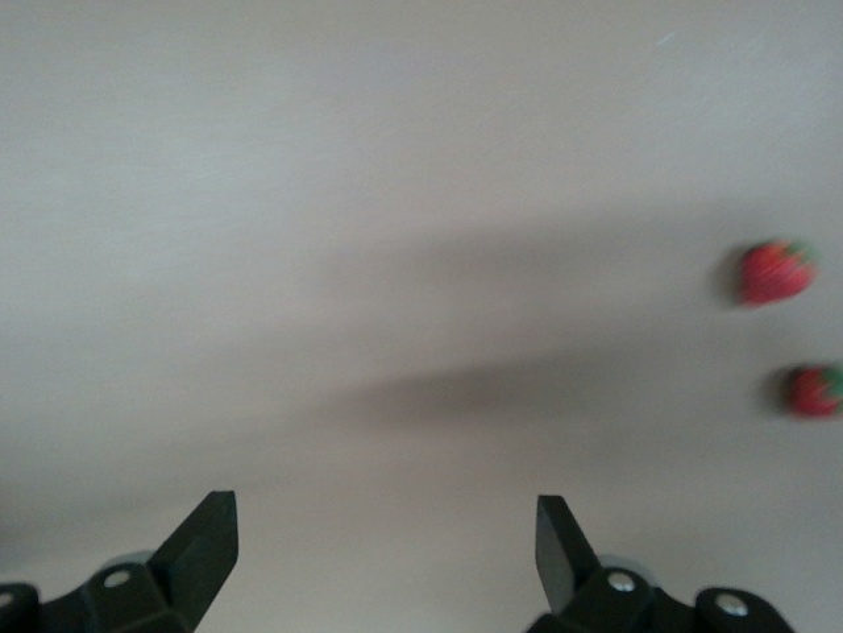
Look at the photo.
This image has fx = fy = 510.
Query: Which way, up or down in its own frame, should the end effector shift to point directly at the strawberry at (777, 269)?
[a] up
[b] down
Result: a
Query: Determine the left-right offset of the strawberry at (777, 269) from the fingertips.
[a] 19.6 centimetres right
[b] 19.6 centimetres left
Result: a
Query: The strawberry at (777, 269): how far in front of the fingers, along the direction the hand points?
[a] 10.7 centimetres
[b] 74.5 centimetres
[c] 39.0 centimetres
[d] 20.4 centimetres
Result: a
